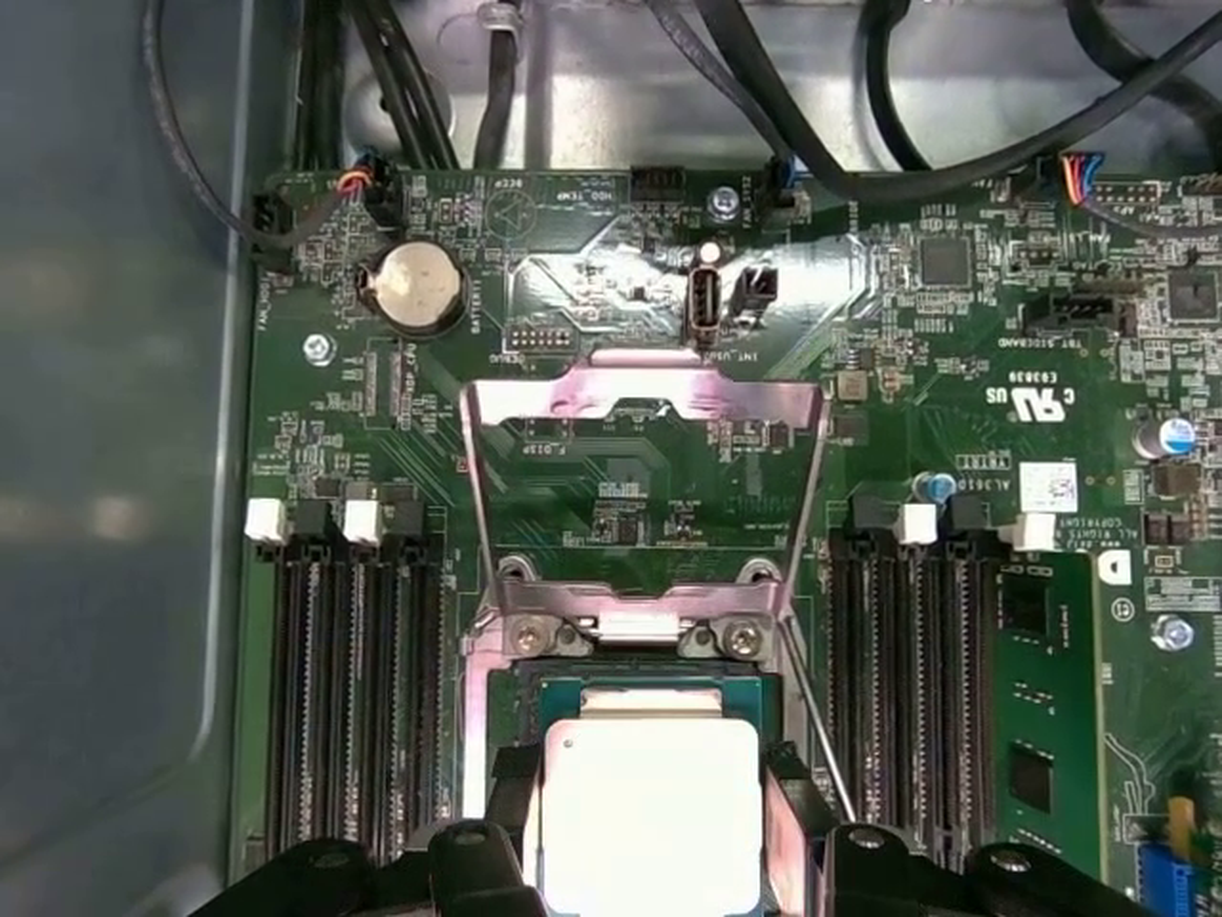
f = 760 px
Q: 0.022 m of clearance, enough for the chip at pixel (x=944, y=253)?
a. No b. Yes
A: b
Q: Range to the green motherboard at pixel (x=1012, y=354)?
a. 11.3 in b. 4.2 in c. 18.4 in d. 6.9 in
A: d
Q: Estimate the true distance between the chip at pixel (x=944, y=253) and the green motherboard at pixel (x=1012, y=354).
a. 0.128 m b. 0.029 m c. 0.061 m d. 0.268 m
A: b
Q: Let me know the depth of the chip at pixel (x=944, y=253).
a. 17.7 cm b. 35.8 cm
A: a
